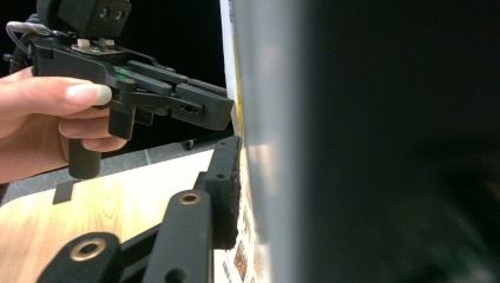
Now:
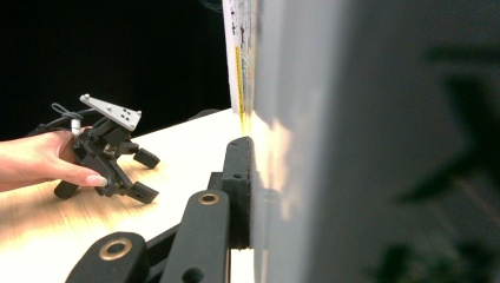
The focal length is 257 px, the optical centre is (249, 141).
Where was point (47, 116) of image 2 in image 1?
hidden
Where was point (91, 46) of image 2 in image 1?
[176, 42]
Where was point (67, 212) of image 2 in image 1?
hidden
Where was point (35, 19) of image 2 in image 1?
[130, 15]
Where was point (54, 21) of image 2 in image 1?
[146, 17]
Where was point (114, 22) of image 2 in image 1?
[200, 18]
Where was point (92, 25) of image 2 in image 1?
[179, 21]
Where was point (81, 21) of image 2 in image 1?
[170, 17]
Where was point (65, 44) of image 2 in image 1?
[153, 39]
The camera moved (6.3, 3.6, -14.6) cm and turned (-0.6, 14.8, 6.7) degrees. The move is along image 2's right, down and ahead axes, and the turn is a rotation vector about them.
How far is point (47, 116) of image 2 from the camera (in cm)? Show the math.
Same point in image 1: hidden, so can't triangulate
Estimated depth ≈ 117.0 cm
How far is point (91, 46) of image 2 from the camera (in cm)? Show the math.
Same point in image 1: (176, 42)
Lens distortion: small
With the camera's turn undone = (176, 42) rotated by (0.6, -14.8, -6.7) degrees = (83, 41)
Parallax in x = 83 − 91 = -8 px, too small to triangulate
Estimated depth ≈ 117.8 cm
